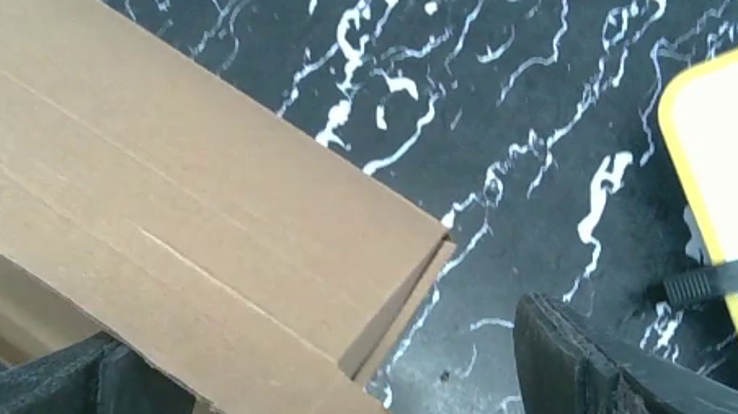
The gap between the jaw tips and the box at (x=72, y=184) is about 7.3 centimeters.
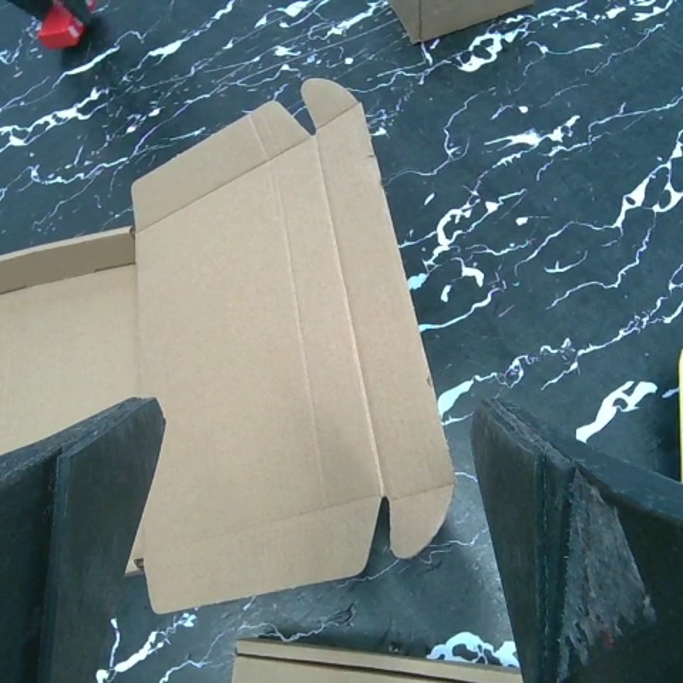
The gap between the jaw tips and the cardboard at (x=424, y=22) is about 36.0 centimeters.
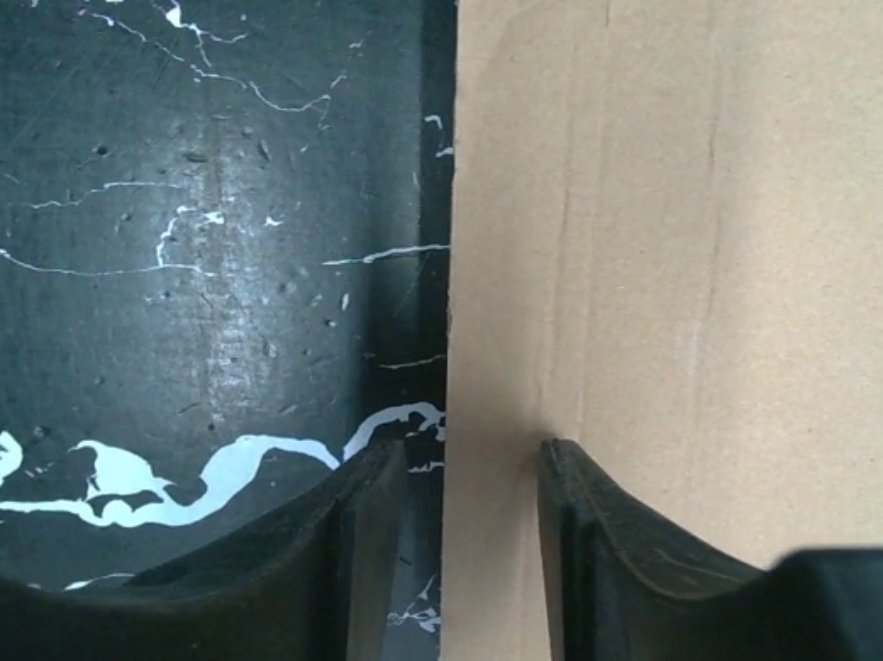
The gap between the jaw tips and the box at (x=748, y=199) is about 8.7 centimeters.
